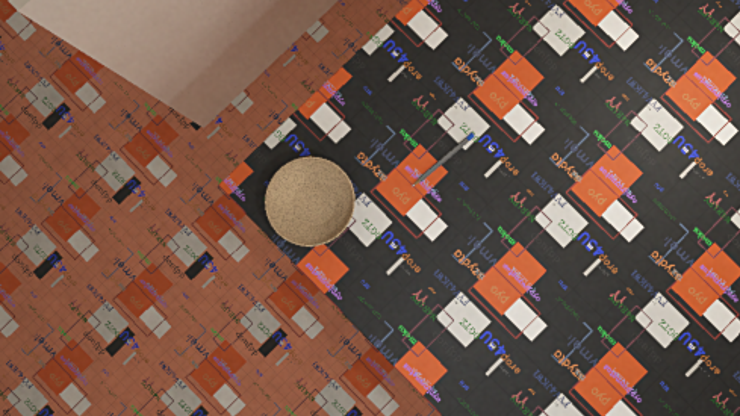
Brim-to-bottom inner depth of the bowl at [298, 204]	1.3 inches
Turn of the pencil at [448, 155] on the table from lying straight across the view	40°
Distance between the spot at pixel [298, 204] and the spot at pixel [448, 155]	9.0 inches
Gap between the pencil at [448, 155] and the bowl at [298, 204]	3.4 inches
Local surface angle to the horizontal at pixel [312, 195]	0°
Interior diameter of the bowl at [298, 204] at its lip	4.8 inches
